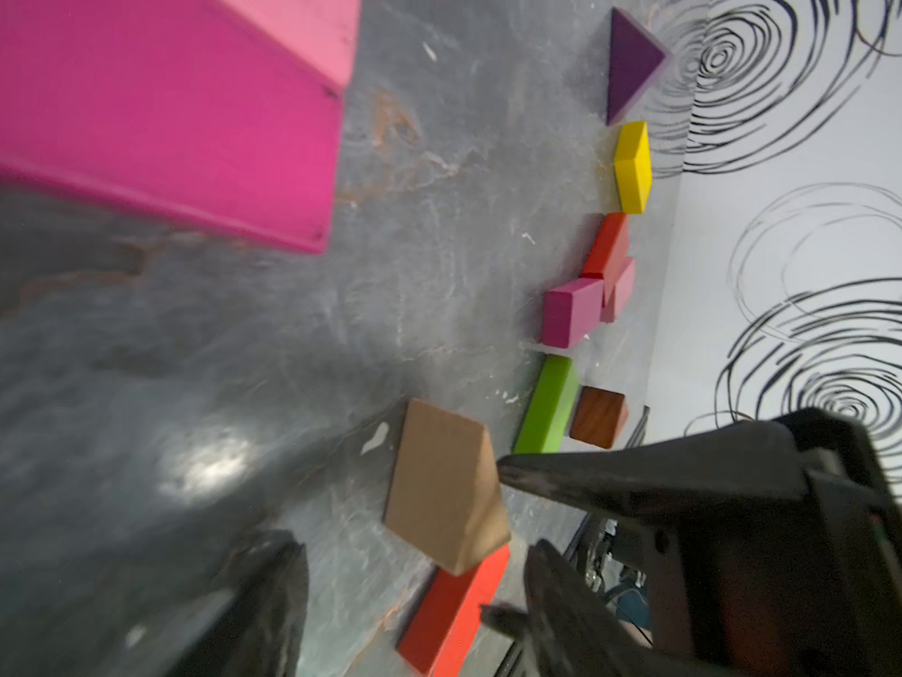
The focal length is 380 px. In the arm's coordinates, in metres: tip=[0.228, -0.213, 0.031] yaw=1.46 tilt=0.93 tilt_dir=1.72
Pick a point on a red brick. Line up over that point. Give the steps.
Red brick: at (454, 610)
Spot straight below the gripper: (348, 515)
Error right in the image ≈ 0.039 m
Error up in the image ≈ -0.057 m
Image right, in the arm's axes = (cos(yaw), sin(yaw)) = (cos(1.46), sin(1.46)) = (0.111, 0.994)
Image up, in the arm's axes = (-sin(yaw), cos(yaw)) = (-0.994, 0.111)
Move = error right × image right + error up × image up = 0.039 × (0.111, 0.994) + (-0.057) × (-0.994, 0.111) = (0.061, 0.032) m
Goal = tip + move = (0.228, -0.213) + (0.061, 0.032) = (0.289, -0.181) m
Length of the move = √(0.061² + 0.032²) = 0.069 m
Lined up before the move (within 0.02 m)? 0.069 ≥ 0.02, so no
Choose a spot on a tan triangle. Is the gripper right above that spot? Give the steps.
Tan triangle: at (440, 498)
Spot straight below the gripper: (348, 515)
Error right in the image ≈ 0.020 m
Error up in the image ≈ 0.002 m
Image right, in the arm's axes = (cos(yaw), sin(yaw)) = (cos(1.46), sin(1.46)) = (0.111, 0.994)
Image up, in the arm's axes = (-sin(yaw), cos(yaw)) = (-0.994, 0.111)
Move = error right × image right + error up × image up = 0.020 × (0.111, 0.994) + 0.002 × (-0.994, 0.111) = (0.000, 0.020) m
Goal = tip + move = (0.228, -0.213) + (0.000, 0.020) = (0.228, -0.193) m
Length of the move = √(0.000² + 0.020²) = 0.02000 m
Lined up (within 0.02 m)? 0.02000 ≥ 0.02, so no
